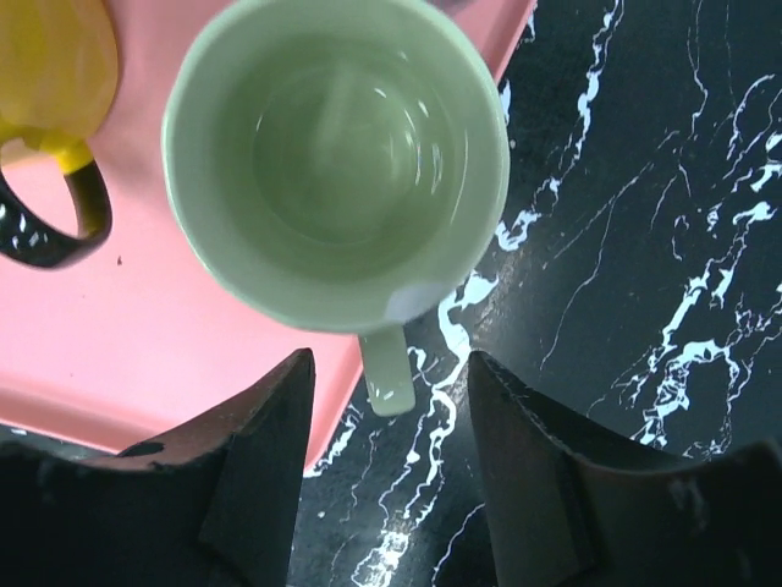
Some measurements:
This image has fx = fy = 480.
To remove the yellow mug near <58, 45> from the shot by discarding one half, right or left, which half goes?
left
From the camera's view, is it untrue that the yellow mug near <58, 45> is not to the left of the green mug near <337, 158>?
yes
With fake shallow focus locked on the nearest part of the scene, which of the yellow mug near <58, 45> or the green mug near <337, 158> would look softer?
the green mug
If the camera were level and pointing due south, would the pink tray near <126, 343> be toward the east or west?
east
